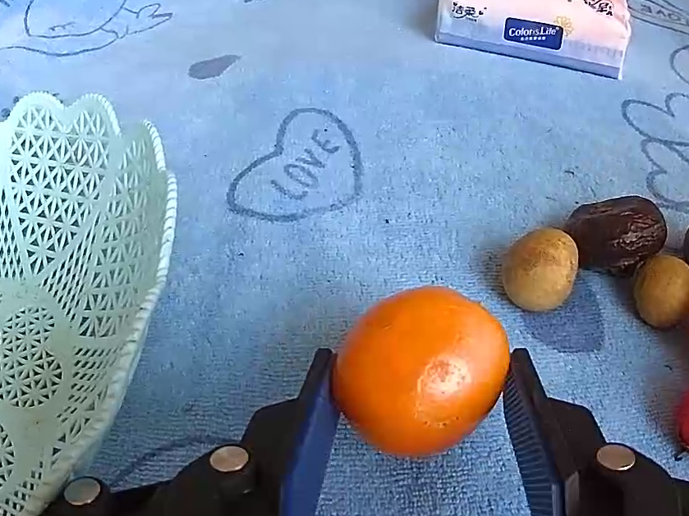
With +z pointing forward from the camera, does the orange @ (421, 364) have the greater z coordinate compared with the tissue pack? No
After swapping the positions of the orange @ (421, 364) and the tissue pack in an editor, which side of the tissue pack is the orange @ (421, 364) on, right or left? Right
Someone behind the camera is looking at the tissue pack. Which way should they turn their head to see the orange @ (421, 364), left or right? Left
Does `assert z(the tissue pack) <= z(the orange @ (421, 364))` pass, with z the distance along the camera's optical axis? No
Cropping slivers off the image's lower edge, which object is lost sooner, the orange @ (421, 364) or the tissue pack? The orange
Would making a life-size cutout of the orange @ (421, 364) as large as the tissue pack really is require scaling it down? No
